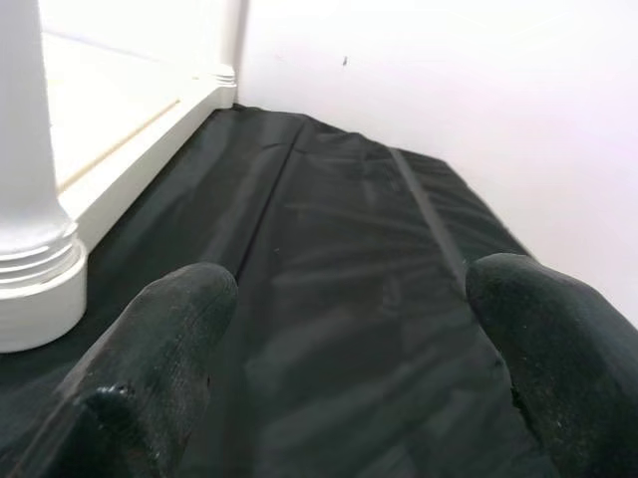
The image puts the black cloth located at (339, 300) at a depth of 27 cm.
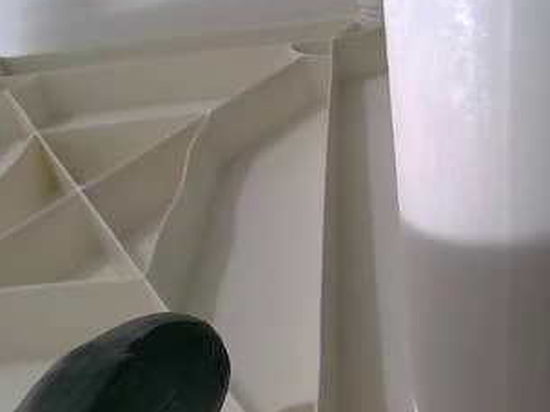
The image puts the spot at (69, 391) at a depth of 7 cm.
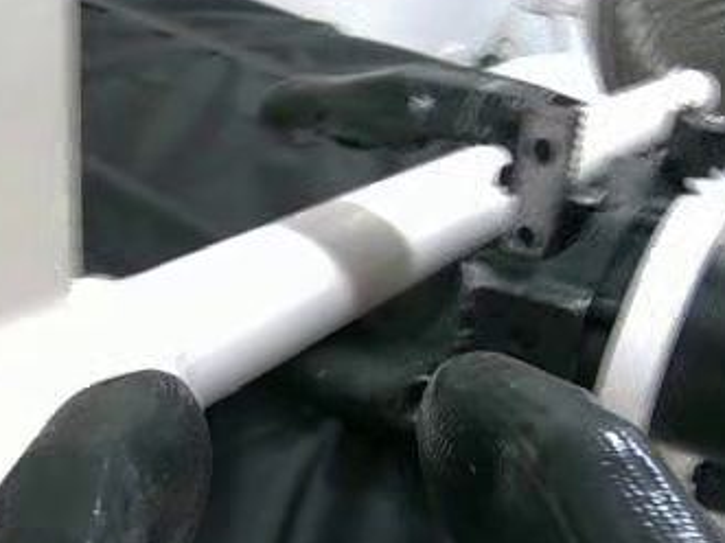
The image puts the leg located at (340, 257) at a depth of 23 cm.
